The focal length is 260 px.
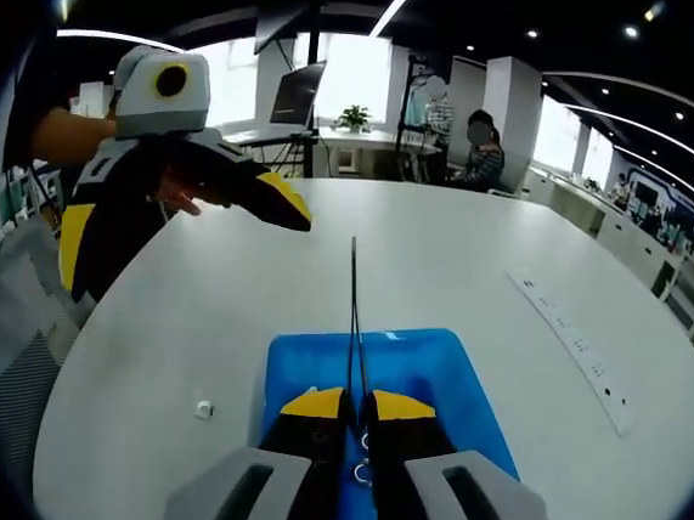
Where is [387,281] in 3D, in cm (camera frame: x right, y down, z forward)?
(4.7, 2.5, 29.6)

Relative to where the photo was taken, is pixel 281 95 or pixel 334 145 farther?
pixel 334 145

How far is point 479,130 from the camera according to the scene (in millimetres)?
1647

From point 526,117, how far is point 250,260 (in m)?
4.622

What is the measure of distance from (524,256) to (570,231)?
429mm

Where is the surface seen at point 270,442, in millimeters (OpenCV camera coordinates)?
(-24, 54, 60)

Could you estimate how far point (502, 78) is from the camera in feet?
9.018

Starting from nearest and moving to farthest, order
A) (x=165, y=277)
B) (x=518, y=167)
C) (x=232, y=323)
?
1. (x=232, y=323)
2. (x=165, y=277)
3. (x=518, y=167)

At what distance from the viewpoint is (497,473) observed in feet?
0.135

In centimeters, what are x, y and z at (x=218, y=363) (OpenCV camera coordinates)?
(-10.8, 8.4, 18.1)

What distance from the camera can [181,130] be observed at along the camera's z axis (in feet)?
0.472

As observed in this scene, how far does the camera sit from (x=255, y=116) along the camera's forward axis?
12.187ft

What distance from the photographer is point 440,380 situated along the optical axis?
0.158 meters

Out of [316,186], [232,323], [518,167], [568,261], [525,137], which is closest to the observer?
[232,323]

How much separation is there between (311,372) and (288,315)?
0.293 feet

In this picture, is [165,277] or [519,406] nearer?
[519,406]

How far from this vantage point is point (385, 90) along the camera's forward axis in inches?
141.06

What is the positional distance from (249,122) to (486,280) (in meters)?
4.614

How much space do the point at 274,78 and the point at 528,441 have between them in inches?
188.85

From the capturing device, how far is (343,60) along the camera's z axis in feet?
10.747

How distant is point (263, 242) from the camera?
35.9 cm

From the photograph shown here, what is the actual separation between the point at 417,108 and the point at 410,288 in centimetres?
177.5

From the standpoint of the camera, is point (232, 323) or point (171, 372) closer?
point (171, 372)
